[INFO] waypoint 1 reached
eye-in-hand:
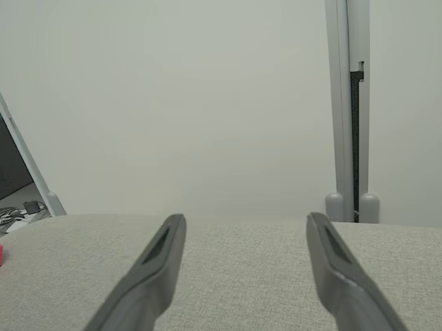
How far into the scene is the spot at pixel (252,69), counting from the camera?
Approximately 62.1 cm
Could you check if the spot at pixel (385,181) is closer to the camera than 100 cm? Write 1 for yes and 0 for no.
1
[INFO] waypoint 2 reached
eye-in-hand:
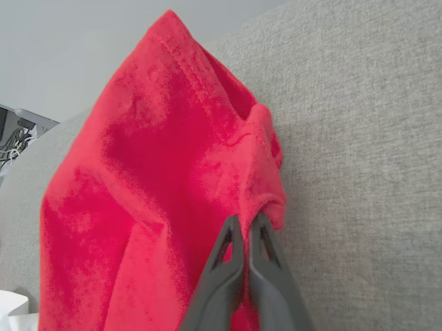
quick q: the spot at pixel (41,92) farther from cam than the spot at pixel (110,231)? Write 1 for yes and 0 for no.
1
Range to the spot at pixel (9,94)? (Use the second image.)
Approximately 91.6 cm
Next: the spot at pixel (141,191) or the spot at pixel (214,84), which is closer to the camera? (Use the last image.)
The spot at pixel (141,191)
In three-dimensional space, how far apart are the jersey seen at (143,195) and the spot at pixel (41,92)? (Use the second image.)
Approximately 93.5 cm
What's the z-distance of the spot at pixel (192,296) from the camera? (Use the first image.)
Approximately 25.6 cm
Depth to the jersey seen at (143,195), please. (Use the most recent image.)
Approximately 12.3 cm
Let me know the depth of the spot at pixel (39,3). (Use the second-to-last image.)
Approximately 78.0 cm
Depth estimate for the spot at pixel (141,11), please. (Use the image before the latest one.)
Approximately 67.5 cm
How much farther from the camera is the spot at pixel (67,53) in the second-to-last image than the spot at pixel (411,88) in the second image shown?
68.4 cm
